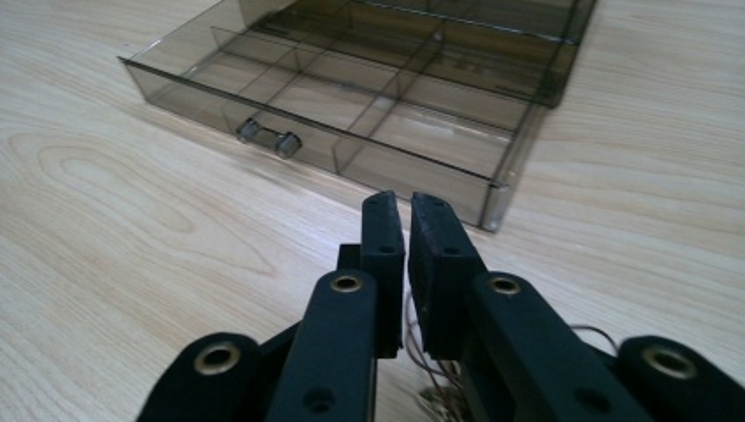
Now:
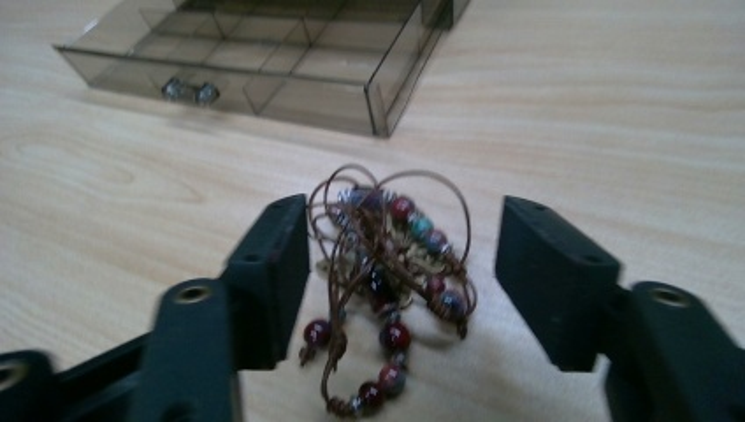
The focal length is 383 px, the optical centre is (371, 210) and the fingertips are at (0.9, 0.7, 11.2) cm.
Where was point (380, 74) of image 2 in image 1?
[506, 168]
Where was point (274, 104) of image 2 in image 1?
[358, 164]
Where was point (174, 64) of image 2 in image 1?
[256, 104]
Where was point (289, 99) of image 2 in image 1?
[375, 161]
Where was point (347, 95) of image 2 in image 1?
[455, 177]
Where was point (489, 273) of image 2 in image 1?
out of view
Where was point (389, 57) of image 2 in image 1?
[515, 146]
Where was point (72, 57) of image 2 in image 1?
[135, 69]
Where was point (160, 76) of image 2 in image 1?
[233, 110]
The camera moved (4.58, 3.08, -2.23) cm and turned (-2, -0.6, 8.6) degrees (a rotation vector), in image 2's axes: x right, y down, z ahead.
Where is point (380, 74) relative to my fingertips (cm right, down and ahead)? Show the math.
Same point in image 1: (506, 168)
Lens distortion: small
Corrected for the turn = (506, 168) rotated by (2, 0.6, -8.6) degrees = (502, 134)
Parallax in x = 502 - 380 = 122 px
Pixels from centre = 502 - 371 = 131 px
Depth = (focal length * move right - pixels from centre * move ahead) / parallax = (383 * 4.58 - 131 * (-2.23)) / 122 = (1754.14 - (-292.13)) / 122 = 2046.27 / 122 = 16.8 cm
Right of the camera = (x - centre x) * depth / focal length = (380 - 371) * 16.8 / 383 = 0.4 cm
Down from the camera = (y - centre y) * depth / focal length = (74 - 210) * 16.8 / 383 = -6.0 cm
From the fingertips = (right, down, depth) - fingertips = (0.4, -6.0, 16.8) - (0.9, 0.7, 11.2) = (-0.5, -6.7, 5.6) cm
Would the fingertips close on that exact spot? no
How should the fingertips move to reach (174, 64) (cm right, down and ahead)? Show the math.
Same point in image 1: (256, 104)
Lens distortion: small
Corrected for the turn = (256, 104) rotated by (2, 0.6, -8.6) degrees = (244, 108)
Parallax in x = 244 - 174 = 70 px
Pixels from centre = 244 - 371 = -127 px
Depth = (focal length * move right - pixels from centre * move ahead) / parallax = (383 * 4.58 - (-127) * (-2.23)) / 70 = (1754.14 - 283.21) / 70 = 1470.93 / 70 = 21.0 cm
Right of the camera = (x - centre x) * depth / focal length = (174 - 371) * 21.0 / 383 = -10.8 cm
Down from the camera = (y - centre y) * depth / focal length = (64 - 210) * 21.0 / 383 = -8.0 cm
From the fingertips = (right, down, depth) - fingertips = (-10.8, -8.0, 21.0) - (0.9, 0.7, 11.2) = (-11.7, -8.7, 9.8) cm
Would the fingertips close on that exact spot? no
